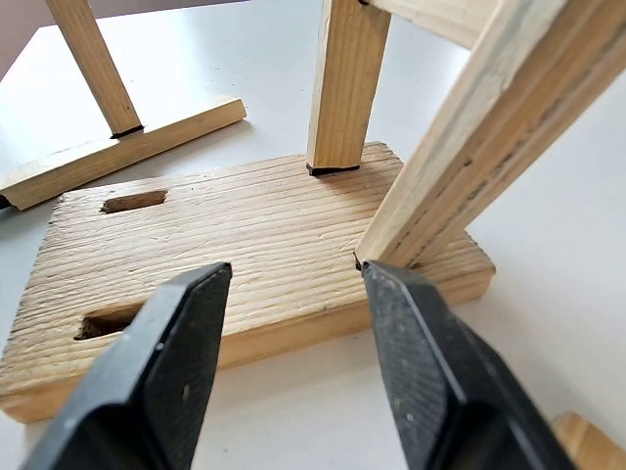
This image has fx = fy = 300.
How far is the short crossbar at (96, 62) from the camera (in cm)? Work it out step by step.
Physical span ≈ 2.4 cm
Edges: (80, 70), (111, 55)
Apparent span = √((111 − 80)² + (70 − 55)²) = 34 px
Distance from the camera = focal length × physical span ÷ apparent span = 300 × 2.4 ÷ 34 = 21.2 cm
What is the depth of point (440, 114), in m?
0.09
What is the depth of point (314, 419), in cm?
12.3
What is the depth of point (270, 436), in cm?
11.9
